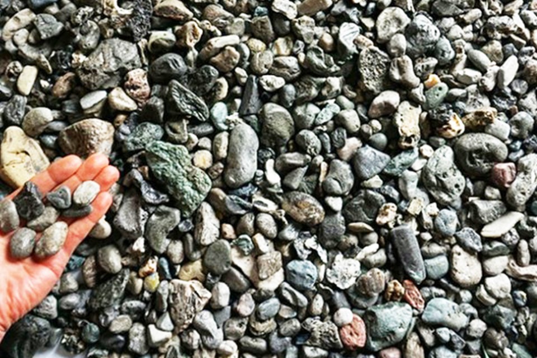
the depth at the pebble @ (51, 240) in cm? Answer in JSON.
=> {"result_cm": 80.7}
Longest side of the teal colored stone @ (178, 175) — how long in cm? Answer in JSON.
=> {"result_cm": 7.4}
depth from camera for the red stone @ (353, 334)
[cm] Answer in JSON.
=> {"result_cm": 84.6}
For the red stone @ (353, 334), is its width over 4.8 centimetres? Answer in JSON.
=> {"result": false}
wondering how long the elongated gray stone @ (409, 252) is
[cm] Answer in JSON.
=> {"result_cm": 5.8}
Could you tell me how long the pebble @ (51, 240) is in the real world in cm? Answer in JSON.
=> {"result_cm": 3.9}
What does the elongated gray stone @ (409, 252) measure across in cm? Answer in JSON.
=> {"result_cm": 2.2}
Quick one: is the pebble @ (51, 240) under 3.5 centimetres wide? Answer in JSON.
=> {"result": true}
